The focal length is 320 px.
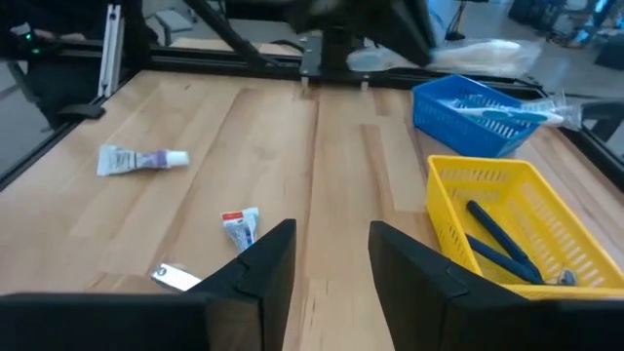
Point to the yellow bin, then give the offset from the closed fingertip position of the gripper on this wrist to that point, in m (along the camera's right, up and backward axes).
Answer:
[507, 224], offset (0.201, -0.032, -0.227)

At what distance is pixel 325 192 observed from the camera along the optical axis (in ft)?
1.18

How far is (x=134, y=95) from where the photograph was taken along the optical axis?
1.655 ft

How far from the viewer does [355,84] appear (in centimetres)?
57.0

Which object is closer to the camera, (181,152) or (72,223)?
(72,223)

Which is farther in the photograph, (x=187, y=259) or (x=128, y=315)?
(x=187, y=259)

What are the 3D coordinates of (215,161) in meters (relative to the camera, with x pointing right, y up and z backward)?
(-0.116, 0.020, -0.391)

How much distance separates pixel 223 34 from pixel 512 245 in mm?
514

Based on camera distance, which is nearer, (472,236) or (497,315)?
(497,315)

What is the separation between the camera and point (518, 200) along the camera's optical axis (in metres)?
0.34

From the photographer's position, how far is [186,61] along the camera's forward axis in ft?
1.90

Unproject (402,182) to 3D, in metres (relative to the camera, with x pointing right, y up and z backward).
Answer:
(0.112, -0.006, -0.382)

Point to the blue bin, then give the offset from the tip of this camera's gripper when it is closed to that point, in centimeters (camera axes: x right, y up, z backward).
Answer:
[479,111], offset (21.5, 10.6, -30.9)

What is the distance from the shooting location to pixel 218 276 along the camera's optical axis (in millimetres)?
66

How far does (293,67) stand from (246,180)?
29.2 cm

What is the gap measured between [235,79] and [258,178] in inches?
10.87

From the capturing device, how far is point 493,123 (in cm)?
41.7

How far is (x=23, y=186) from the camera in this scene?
33.9cm

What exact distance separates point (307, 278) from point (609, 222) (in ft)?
1.15
